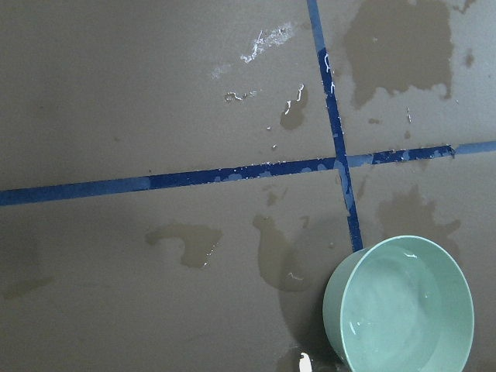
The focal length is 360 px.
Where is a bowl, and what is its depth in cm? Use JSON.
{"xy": [398, 309], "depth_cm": 30.0}
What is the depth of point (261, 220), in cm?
28.0
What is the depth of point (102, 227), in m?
0.244
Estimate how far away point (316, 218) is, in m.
0.295
